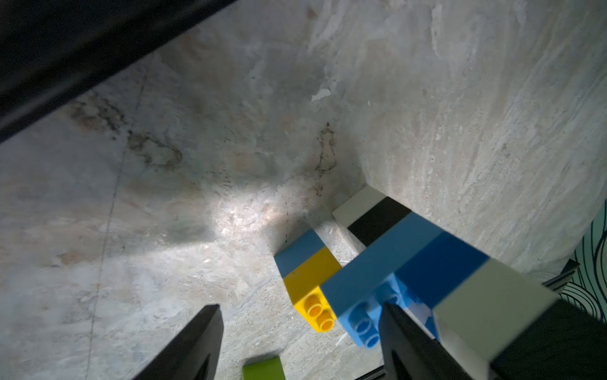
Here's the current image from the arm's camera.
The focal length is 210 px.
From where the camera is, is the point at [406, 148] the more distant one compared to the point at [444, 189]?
no
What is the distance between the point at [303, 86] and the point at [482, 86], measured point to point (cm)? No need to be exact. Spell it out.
fourteen centimetres
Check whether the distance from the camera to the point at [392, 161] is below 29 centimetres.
yes
